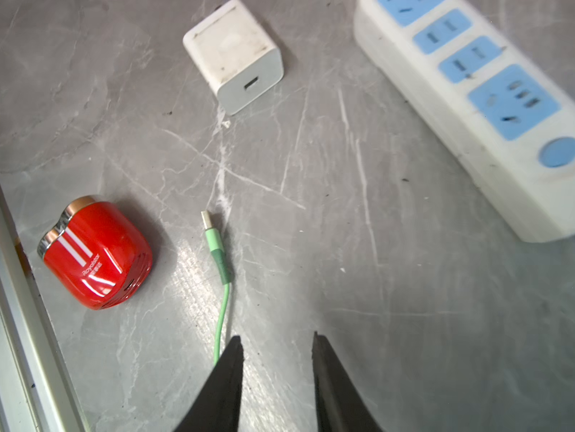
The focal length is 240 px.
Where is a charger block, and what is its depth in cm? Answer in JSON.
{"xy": [231, 48], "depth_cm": 16.9}
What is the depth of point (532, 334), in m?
0.136
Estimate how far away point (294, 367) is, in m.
0.152
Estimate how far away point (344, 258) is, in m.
0.160
